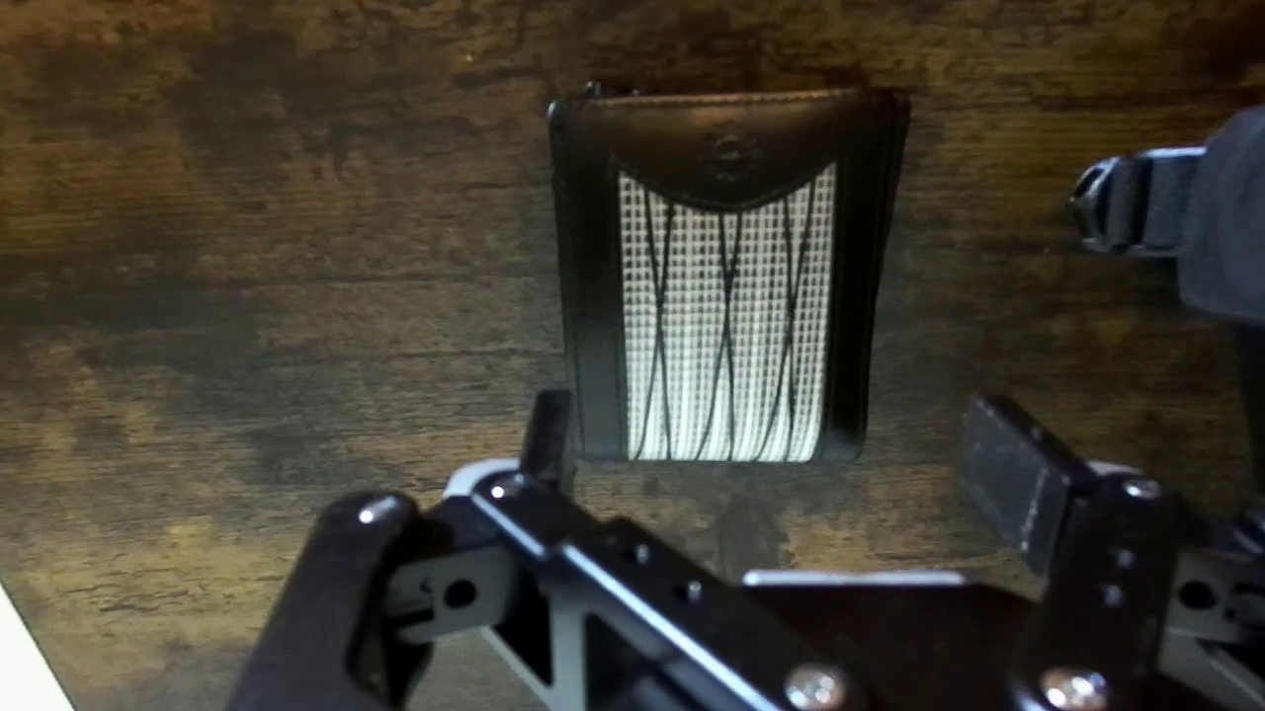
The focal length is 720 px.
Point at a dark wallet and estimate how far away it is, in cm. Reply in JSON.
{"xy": [726, 191], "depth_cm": 19.1}
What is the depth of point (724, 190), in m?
0.190
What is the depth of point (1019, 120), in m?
0.204
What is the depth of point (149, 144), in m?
0.214
